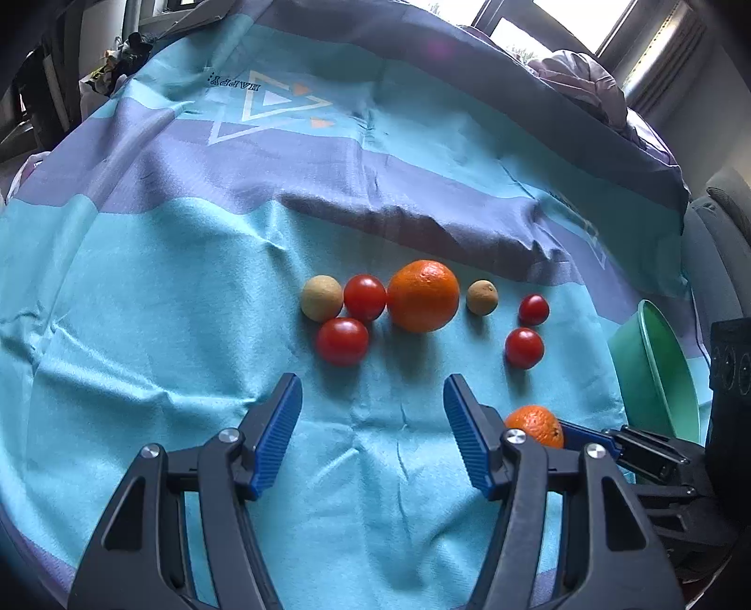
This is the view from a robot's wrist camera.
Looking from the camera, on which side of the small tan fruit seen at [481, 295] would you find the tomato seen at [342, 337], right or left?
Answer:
left
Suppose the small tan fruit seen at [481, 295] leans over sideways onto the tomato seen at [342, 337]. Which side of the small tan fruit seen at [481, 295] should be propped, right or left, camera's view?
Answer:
left
